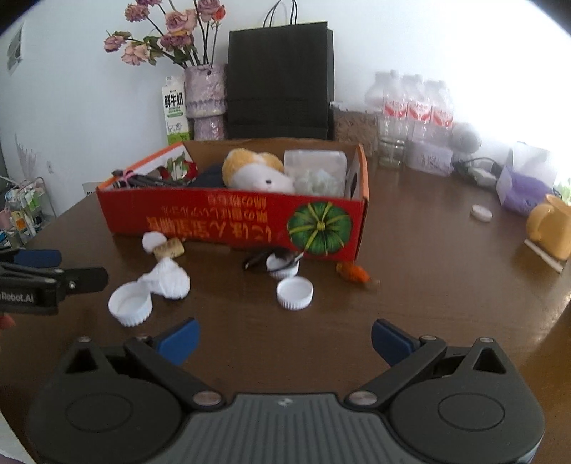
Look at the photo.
What is the range offset of the spot at pixel (x=160, y=60) behind the spot at pixel (x=66, y=261)?
a. 35.5 centimetres
b. 22.4 centimetres
-> a
In the actual world, the spot at pixel (x=426, y=129) is how far from the spot at pixel (x=256, y=70)?
a. 24.1 centimetres
b. 43.8 centimetres
c. 13.3 centimetres
-> b
Please report the distance between the lens and the spot at pixel (x=426, y=129).
a. 53.1 centimetres
b. 107.6 centimetres
-> a
How far into the scene is the spot at pixel (x=422, y=131), counting from the camera?
a. 104.2 centimetres
b. 53.3 centimetres
-> b
Could you work out the distance between the spot at pixel (x=188, y=222) and the spot at pixel (x=422, y=131)?
a. 93.1 centimetres
b. 35.7 centimetres
c. 57.7 centimetres
d. 150.3 centimetres
-> c
From this vantage point, how far off is the spot at pixel (x=188, y=222)?
a. 27.2 centimetres
b. 14.1 centimetres
c. 52.5 centimetres
d. 101.2 centimetres
-> a
